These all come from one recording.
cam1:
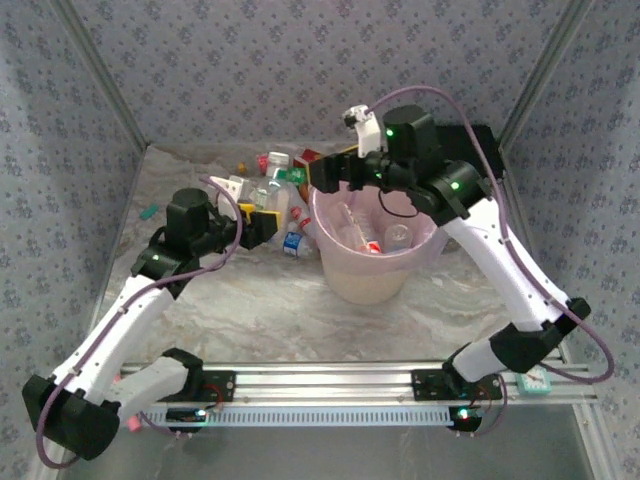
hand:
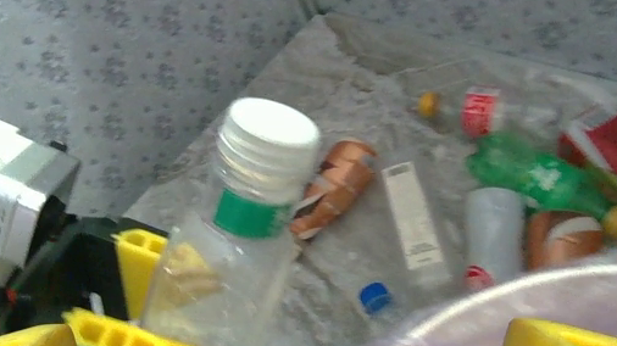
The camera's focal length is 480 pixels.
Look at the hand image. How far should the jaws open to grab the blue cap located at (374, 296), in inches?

1.2

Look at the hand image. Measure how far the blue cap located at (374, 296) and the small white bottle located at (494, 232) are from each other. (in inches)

5.2

